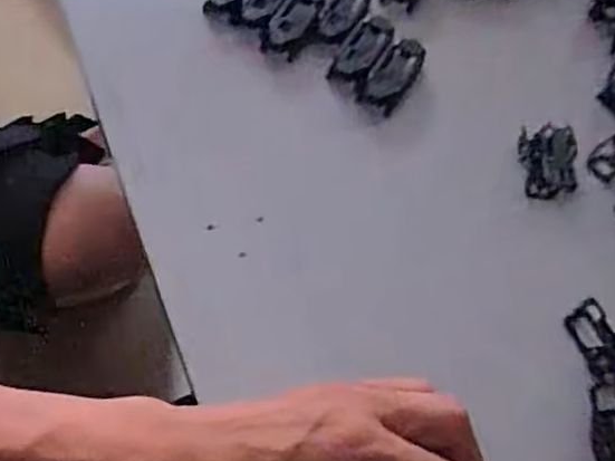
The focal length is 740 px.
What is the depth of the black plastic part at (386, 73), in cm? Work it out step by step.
Opposite edges: (421, 43), (366, 108)
Physical size ~ 4.9 cm
Size in the image = sqrt((421 - 366)**2 + (108 - 43)**2) = 85 px
Distance from the camera = focal length * physical size / size in the image = 740 * 4.9 / 85 = 42.7 cm
